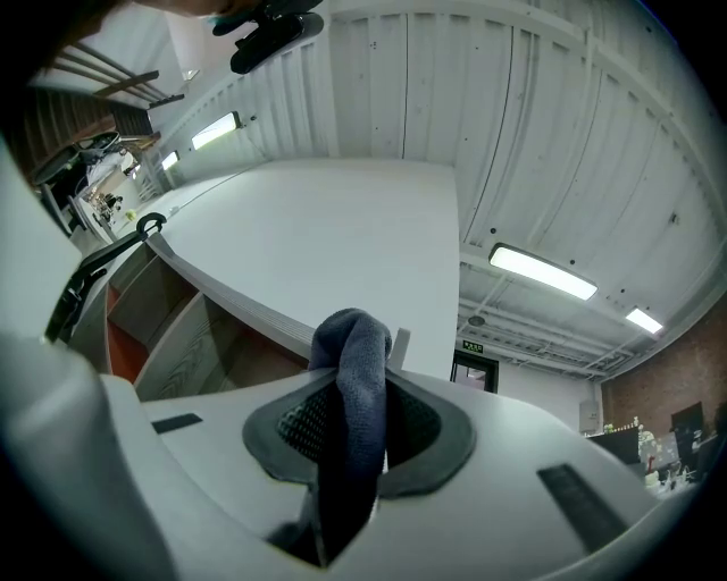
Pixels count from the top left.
distance from the spot at <477, 237> to the cloth seen at <349, 409> is roughly 1877mm
Comparing the spot at <387, 169> with the cloth seen at <349, 409>, the nearer to the camera is the cloth seen at <349, 409>.
As for the spot at <477, 237> and the spot at <311, 300>, the farther away is the spot at <477, 237>.
The actual distance between the spot at <387, 169> and the spot at <416, 160> is close to 478mm.
Between the spot at <366, 180> and the spot at <465, 226>, the nearer to the camera turns out to be the spot at <366, 180>.
A straight line from the spot at <465, 226> to the spot at <366, 180> would be 1159mm long.
The spot at <311, 300> and the spot at <326, 264> sit about 100mm from each other.
The photo places the spot at <326, 264> at a depth of 390mm.
